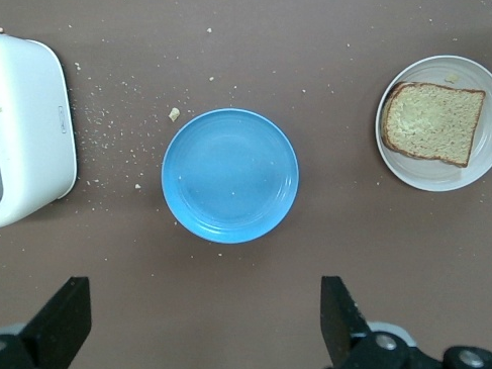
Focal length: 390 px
Along the line the hand is pointing, how far ahead of the fingertips does the blue plate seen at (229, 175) lie?
Answer:
Roughly 42.0cm.
Can you confirm the jaws are lined up with the blue plate to within 1cm?
Answer:
No.
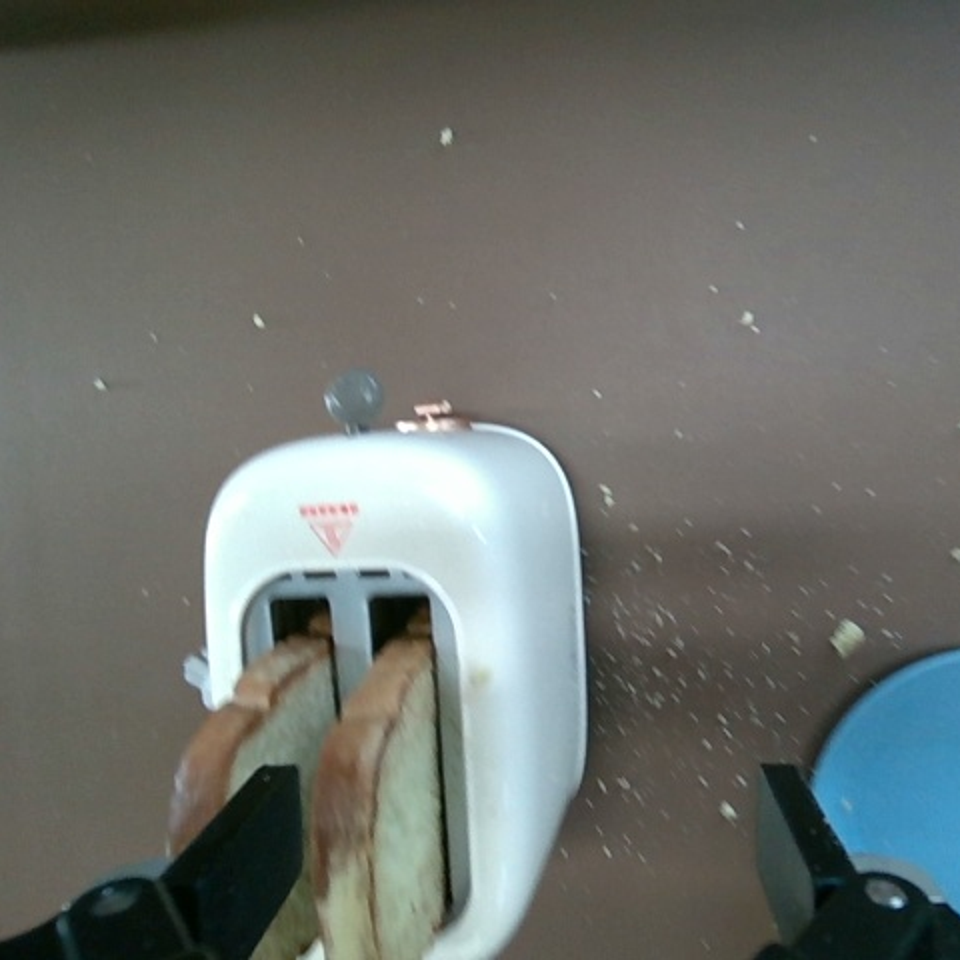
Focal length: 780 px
Along the line the hand is pointing, how far ahead of the fingertips does the white toaster seen at (505, 583) lie?
Answer:
Roughly 13.5cm.
Can you confirm the jaws are lined up with the white toaster seen at (505, 583) to within 1cm?
Answer:
No.
